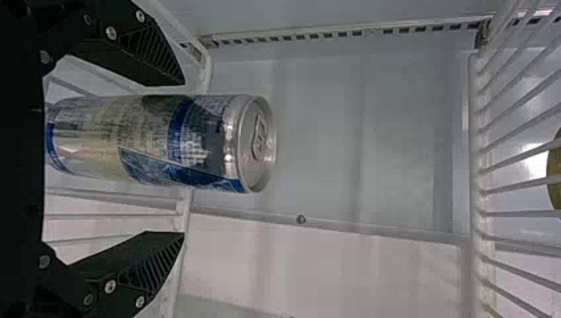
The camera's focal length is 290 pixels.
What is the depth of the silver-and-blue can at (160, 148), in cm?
15.5
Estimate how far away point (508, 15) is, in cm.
20.8
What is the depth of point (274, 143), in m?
0.17
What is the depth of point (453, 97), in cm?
27.8
